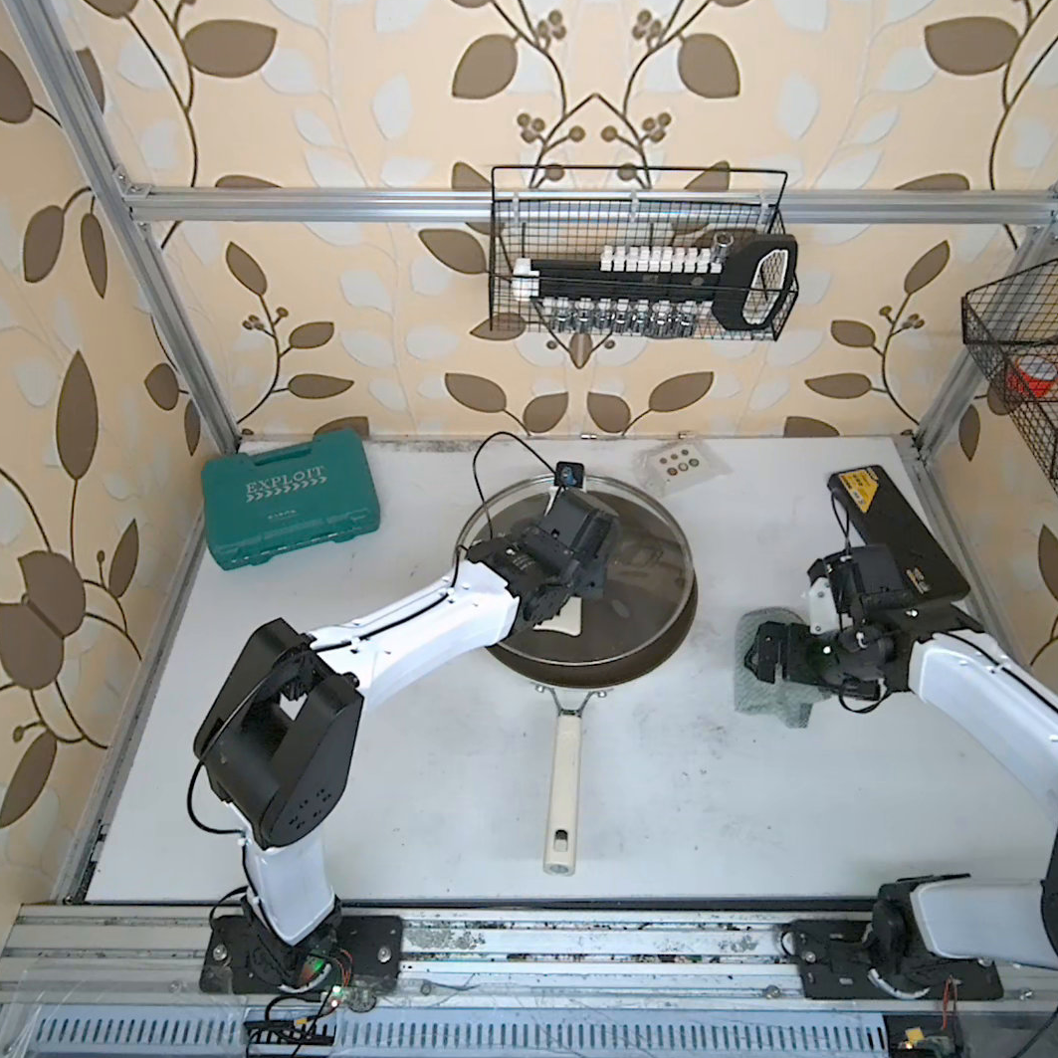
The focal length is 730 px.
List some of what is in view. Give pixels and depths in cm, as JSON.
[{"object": "black socket set holder", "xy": [747, 281], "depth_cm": 85.1}, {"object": "green plastic tool case", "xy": [270, 500], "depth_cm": 108.5}]
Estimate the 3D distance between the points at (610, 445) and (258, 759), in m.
0.848
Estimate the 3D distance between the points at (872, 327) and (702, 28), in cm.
50.7
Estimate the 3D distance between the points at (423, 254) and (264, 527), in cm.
44.7
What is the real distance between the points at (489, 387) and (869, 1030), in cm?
93.8
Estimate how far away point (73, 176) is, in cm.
88.5
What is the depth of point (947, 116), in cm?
86.5
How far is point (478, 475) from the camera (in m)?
0.722
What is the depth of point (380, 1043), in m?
0.708
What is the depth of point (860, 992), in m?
0.728
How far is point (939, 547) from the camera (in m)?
1.068
